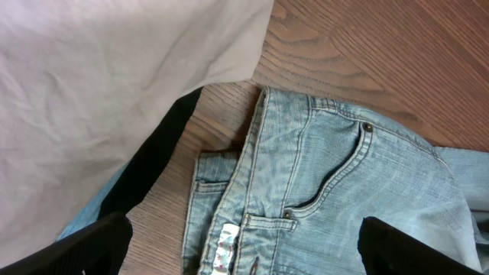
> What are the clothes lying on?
They are lying on a brown wood-grain surface.
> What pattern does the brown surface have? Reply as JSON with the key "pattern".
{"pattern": "wood grain"}
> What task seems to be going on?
The gripper seems to be handling or sorting clothes.
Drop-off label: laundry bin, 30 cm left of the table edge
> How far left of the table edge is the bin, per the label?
30 cm
> Find the gripper displacement, left-right and up-down in the camera view, that aligns it with the beige cloth seen at 99,76. In metres, please.
Left: 0.101 m / up: 0.035 m.
